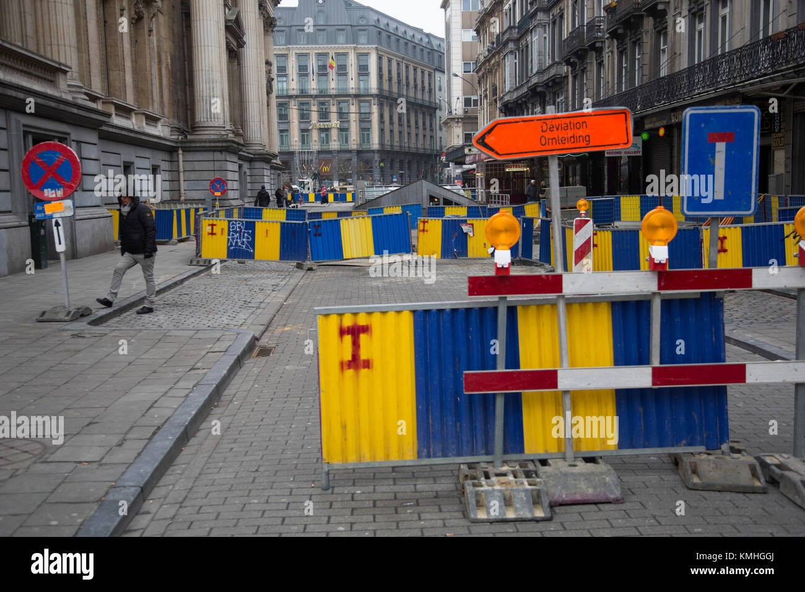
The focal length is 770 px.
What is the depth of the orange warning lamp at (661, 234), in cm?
463.3
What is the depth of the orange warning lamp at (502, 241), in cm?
449.2
